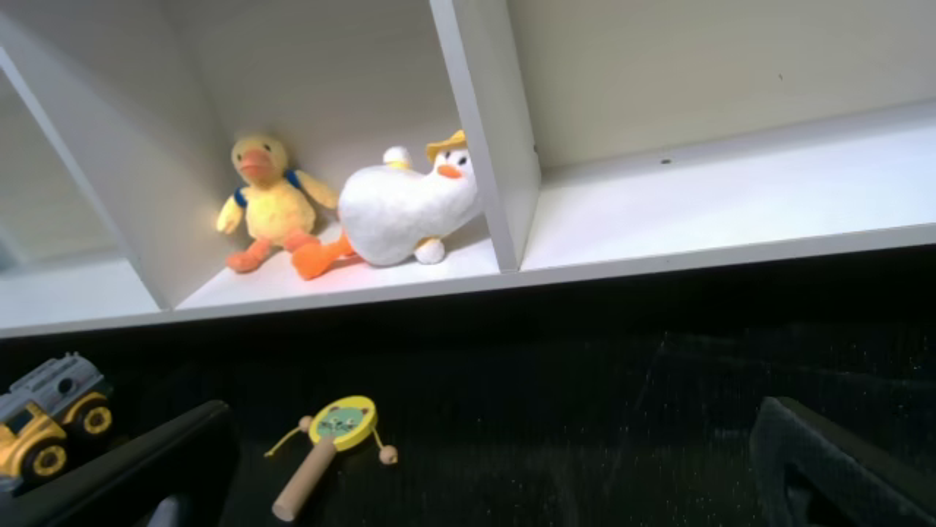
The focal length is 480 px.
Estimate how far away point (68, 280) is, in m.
0.598
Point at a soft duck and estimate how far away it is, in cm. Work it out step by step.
Location: (404, 207)
Edge pixels: (370, 167), (395, 262)
Apparent span = sqrt((395 - 370)^2 + (262 - 167)^2) = 98 px
True span ≈ 7.3 cm
Distance from the camera = focal length * true span / apparent span = 480 * 7.3 / 98 = 35.8 cm
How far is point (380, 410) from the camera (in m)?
0.368
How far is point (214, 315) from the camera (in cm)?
40.7
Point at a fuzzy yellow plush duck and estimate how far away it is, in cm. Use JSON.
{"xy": [271, 199], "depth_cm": 45.4}
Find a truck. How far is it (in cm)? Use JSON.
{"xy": [56, 403], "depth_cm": 40.7}
